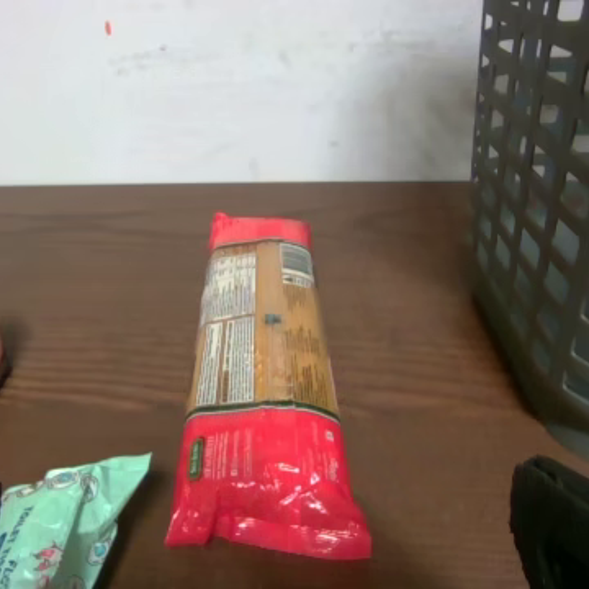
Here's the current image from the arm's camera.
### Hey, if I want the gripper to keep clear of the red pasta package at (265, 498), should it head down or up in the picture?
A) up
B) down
A

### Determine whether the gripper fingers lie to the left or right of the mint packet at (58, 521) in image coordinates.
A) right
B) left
A

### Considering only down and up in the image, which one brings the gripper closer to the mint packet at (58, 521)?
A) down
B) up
A

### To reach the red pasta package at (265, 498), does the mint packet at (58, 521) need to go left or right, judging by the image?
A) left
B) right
B

